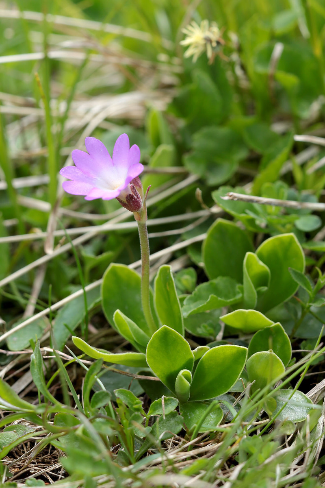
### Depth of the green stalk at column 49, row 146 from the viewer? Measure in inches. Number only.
8.7

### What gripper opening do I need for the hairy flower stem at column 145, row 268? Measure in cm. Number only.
0.2

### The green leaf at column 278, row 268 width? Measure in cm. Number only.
1.3

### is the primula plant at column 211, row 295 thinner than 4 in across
Yes

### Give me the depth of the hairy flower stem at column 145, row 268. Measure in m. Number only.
0.172

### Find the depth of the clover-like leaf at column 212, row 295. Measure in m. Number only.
0.178

